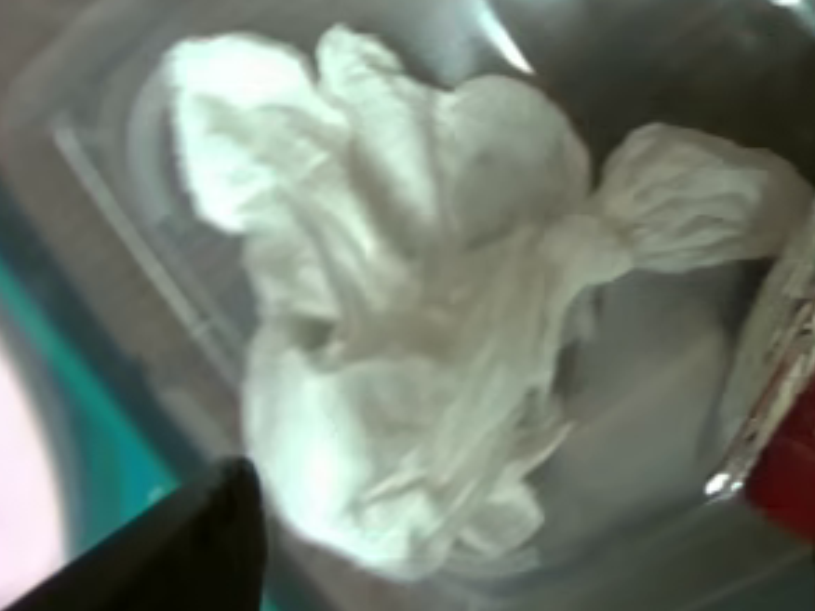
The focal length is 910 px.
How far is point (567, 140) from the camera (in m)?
0.185
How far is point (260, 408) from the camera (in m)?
0.177
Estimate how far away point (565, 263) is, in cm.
18.0
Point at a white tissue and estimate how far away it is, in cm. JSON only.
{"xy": [397, 185], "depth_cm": 18.6}
